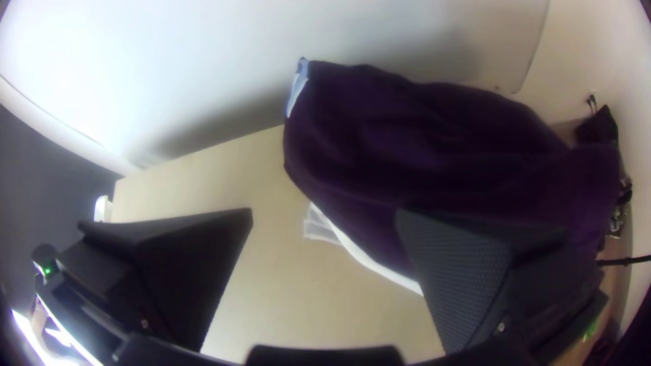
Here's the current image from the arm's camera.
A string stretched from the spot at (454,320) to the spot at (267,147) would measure 13.9 inches.
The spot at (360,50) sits 18.4 inches from the camera.
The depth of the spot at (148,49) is 15.2 inches.
